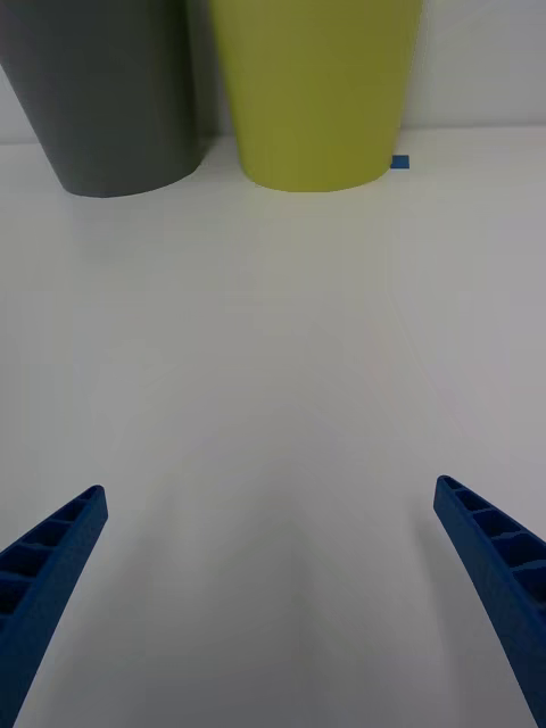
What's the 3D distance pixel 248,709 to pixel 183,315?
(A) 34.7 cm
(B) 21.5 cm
(B) 21.5 cm
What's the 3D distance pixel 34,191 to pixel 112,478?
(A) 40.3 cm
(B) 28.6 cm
(A) 40.3 cm
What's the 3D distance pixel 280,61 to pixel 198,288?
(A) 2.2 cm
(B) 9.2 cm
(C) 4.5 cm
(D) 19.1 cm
(D) 19.1 cm
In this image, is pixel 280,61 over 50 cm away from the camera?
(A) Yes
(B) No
(B) No
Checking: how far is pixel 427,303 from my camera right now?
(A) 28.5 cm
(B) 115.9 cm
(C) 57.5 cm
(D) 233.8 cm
(A) 28.5 cm
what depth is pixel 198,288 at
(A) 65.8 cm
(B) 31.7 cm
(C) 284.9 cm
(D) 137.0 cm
(B) 31.7 cm
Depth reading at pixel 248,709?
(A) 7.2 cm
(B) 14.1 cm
(B) 14.1 cm
